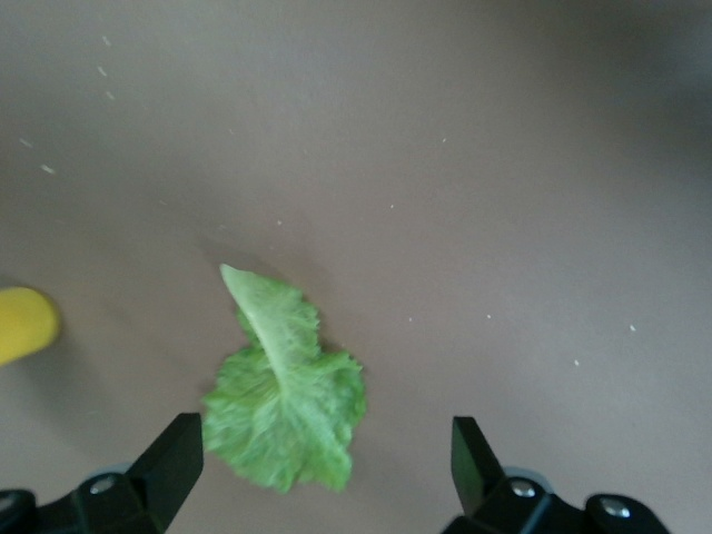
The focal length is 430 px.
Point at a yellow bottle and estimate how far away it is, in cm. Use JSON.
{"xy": [28, 314], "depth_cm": 28.3}
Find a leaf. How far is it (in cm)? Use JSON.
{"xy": [285, 405], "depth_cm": 29.2}
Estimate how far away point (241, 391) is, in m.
0.302
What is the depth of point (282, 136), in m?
0.291
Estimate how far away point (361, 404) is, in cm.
31.0
